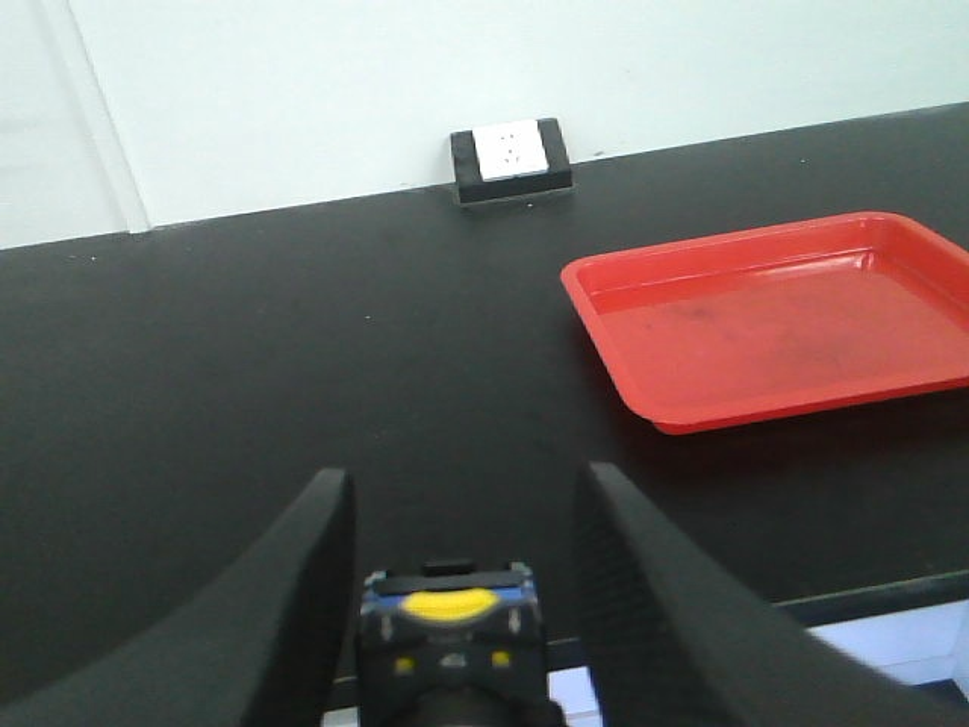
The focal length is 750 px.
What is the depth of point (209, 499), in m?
0.531
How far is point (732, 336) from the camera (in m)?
0.616
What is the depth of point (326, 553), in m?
0.090
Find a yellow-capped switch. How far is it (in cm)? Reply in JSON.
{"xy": [445, 606], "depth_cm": 11.3}
